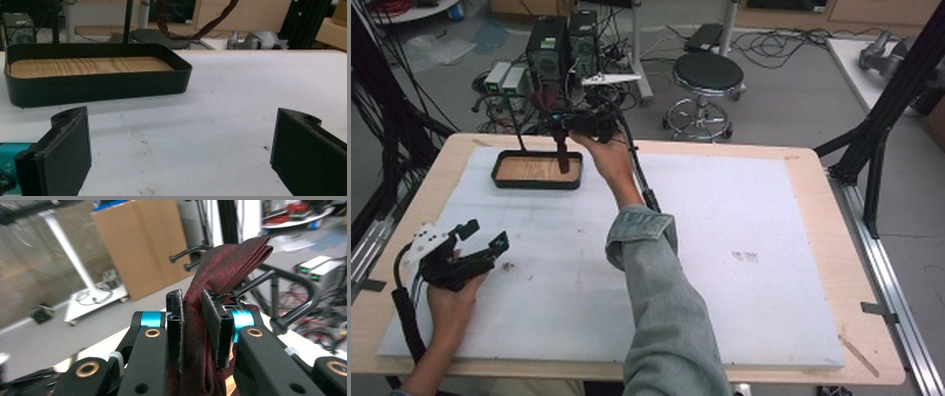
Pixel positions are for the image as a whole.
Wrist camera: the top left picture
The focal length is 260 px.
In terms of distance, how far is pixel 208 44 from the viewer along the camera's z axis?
2.84 meters

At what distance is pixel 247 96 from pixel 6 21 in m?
1.64

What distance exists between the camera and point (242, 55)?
1.714ft

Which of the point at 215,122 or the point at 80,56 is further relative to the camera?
the point at 80,56

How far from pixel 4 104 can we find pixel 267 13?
3316mm

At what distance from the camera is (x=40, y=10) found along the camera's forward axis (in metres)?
2.50

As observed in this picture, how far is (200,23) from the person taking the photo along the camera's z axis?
3017 millimetres

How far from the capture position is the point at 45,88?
0.25 metres

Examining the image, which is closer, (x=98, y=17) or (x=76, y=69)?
(x=76, y=69)

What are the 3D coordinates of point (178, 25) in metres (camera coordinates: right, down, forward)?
(0.047, -0.812, 3.034)

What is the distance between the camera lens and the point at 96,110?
263 millimetres

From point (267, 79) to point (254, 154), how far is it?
0.692 feet

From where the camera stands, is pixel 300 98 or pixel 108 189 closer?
pixel 108 189

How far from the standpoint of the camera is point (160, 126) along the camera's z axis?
25.9 cm

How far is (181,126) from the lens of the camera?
0.27 meters

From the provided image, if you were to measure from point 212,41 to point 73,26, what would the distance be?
1603 mm

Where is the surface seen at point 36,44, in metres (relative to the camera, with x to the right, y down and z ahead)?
(-0.170, -0.067, 0.317)
